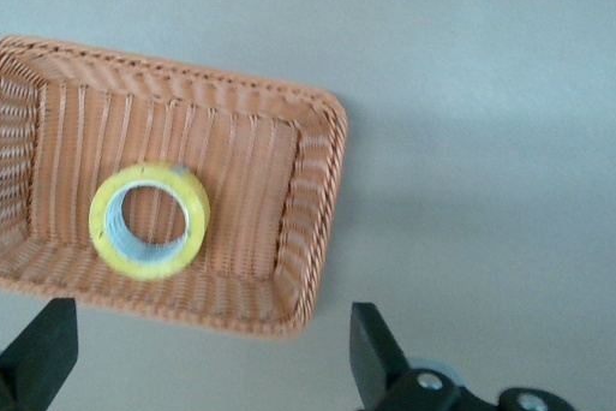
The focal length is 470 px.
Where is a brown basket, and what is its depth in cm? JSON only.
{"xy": [67, 113], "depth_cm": 48.3}
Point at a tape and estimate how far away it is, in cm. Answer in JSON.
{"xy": [139, 260], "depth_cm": 45.5}
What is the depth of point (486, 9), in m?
0.468
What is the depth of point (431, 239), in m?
0.501
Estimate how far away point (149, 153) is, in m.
0.487
